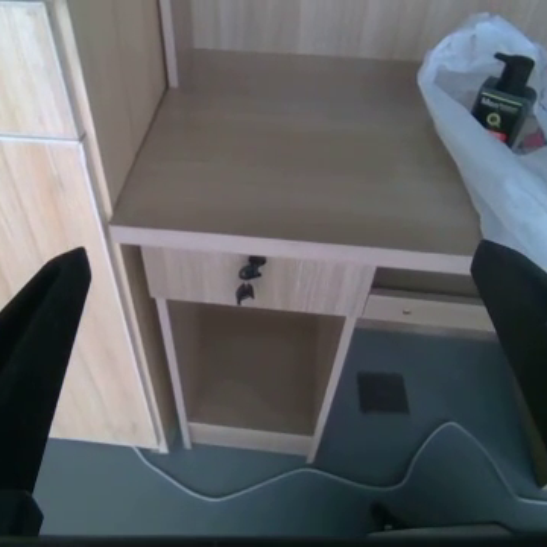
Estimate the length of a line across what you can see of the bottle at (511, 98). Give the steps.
Real span ≈ 5.9 cm
Edges: (482, 85), (530, 107)
Span in pixels = sqrt((530 - 482)^2 + (107 - 85)^2) = 53 px
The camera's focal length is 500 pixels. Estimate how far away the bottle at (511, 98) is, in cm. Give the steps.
Depth = focal length * real span / span in pixels = 500 * 5.9 / 53 = 55.7 cm
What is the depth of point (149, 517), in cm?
94.8
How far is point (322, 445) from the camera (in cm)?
103.2
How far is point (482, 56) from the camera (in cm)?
63.1
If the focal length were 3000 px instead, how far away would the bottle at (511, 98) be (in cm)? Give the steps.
Depth = focal length * real span / span in pixels = 3000 * 5.9 / 53 = 334.0 cm
